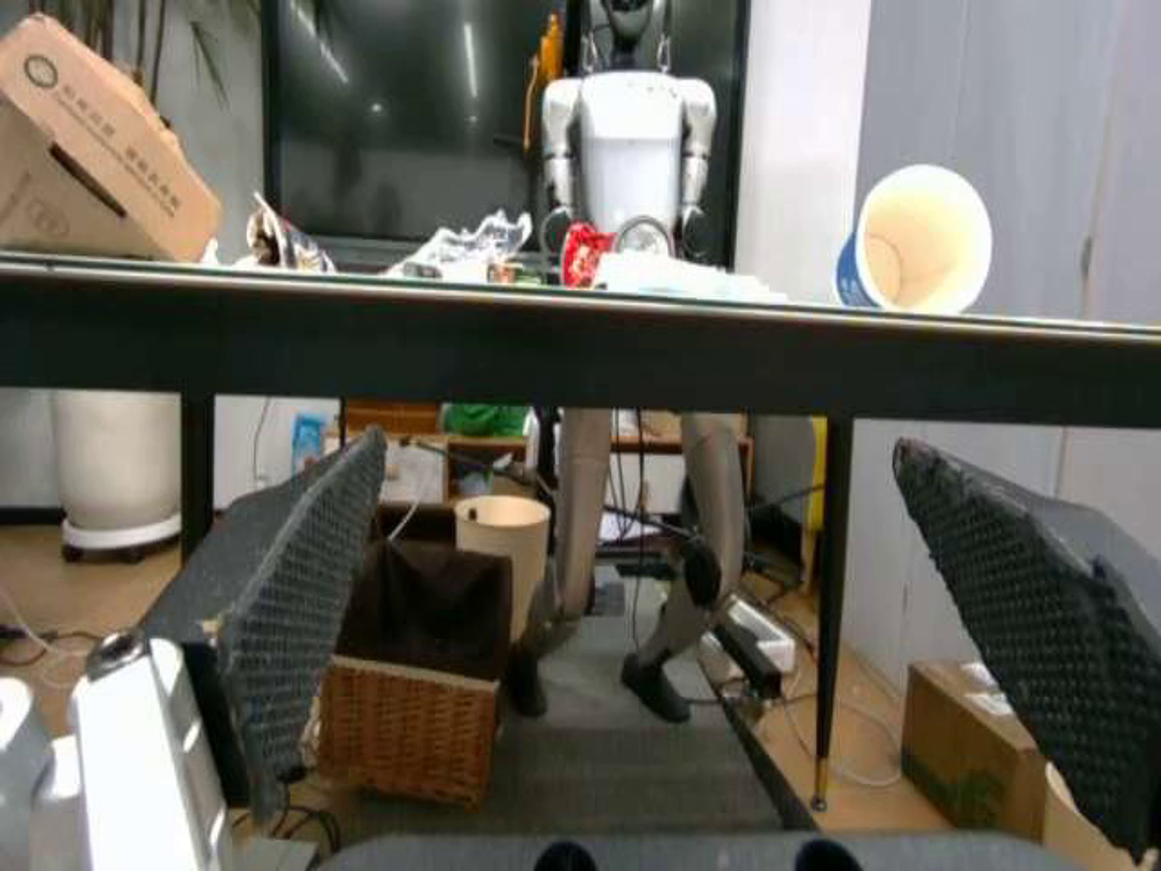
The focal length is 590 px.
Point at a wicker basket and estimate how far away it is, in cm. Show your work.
Pixel: (405, 730)
Edge pixels: (321, 717), (491, 745)
Apparent size = sqrt((491 - 321)**2 + (745 - 717)**2) = 172 px
Real size ~ 29.6 cm
Depth = focal length * real size / apparent size = 590 * 29.6 / 172 = 101.5 cm
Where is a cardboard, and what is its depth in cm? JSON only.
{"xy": [98, 180], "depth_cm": 29.5}
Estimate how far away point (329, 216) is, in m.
2.384
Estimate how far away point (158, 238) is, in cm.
31.5
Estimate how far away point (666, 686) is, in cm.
133.8
